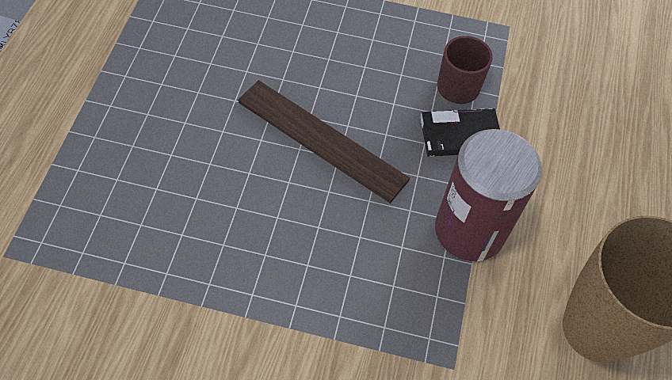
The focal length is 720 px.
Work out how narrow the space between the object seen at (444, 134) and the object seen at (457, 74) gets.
15mm
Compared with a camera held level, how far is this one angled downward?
60 degrees
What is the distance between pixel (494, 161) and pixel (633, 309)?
190mm
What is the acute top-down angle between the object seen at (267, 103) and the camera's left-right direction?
37 degrees
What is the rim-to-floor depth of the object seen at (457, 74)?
45mm
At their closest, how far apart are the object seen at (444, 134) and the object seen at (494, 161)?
50mm
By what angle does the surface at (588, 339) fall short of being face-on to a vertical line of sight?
82 degrees
